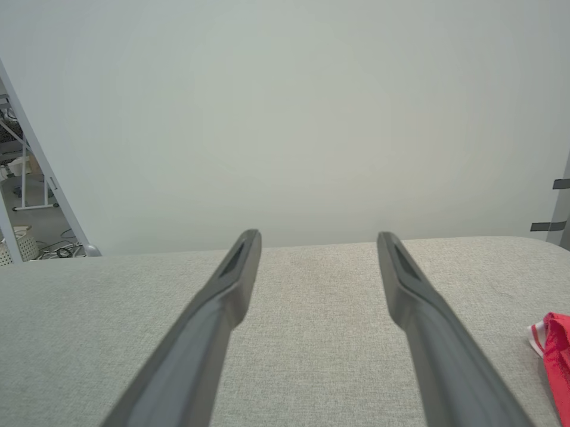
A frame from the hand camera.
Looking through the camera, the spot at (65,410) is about 26.7 centimeters away.
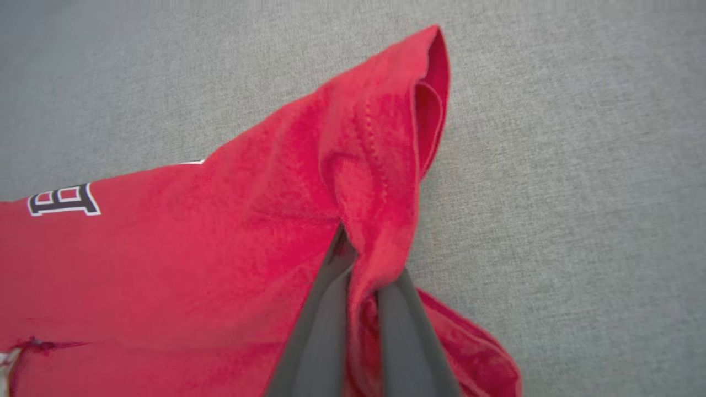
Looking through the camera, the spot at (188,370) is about 14.1 centimeters away.
